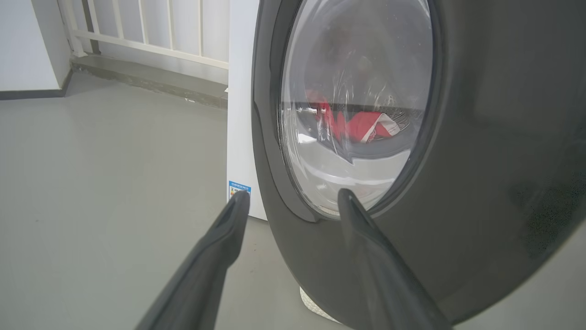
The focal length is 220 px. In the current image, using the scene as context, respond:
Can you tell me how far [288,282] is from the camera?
52.5 cm

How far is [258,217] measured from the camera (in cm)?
64.4

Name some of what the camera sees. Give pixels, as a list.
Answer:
- white railing (159, 49)
- door (458, 183)
